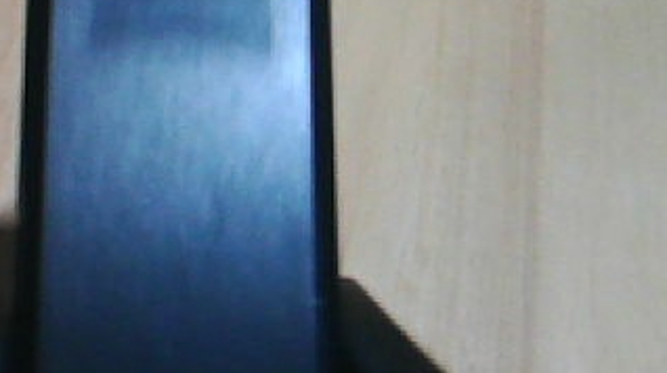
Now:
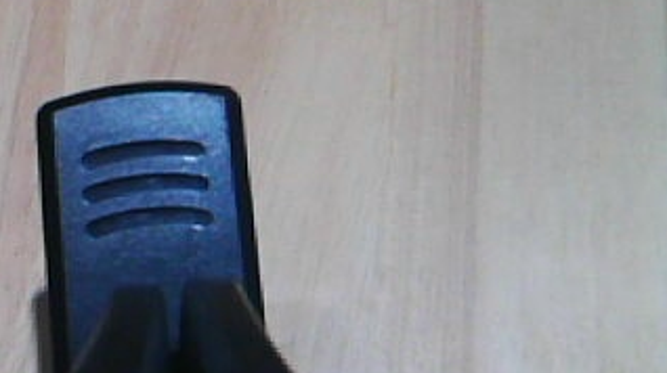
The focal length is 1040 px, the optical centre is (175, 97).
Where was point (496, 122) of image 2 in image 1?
[560, 94]
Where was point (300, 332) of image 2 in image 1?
hidden
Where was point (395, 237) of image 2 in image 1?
[441, 212]
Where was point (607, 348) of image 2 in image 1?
out of view
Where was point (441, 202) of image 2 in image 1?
[496, 176]
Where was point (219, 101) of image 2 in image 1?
moved
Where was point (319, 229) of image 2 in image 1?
[350, 192]
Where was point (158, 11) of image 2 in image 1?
out of view
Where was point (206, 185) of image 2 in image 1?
moved
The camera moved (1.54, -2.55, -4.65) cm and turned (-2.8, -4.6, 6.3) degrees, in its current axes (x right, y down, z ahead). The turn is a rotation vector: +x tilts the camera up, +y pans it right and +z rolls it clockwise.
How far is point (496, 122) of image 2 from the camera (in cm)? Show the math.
Match in image 1: (560, 94)
Lens distortion: small
With the camera's turn undone = (560, 94) rotated by (2.8, 4.6, -6.3) degrees = (653, -6)
Parallax in x = 653 - 496 = 157 px
Pixels from centre = 653 - 175 = 478 px
Depth = (focal length * move right - pixels from centre * move ahead) / parallax = (1040 * 1.54 - 478 * (-4.65)) / 157 = (1601.6 - (-2222.7)) / 157 = 3824.3 / 157 = 24.4 cm
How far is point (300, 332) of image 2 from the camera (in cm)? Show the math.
Match in image 1: hidden, so can't triangulate
Depth by eye ≈ 21.8 cm
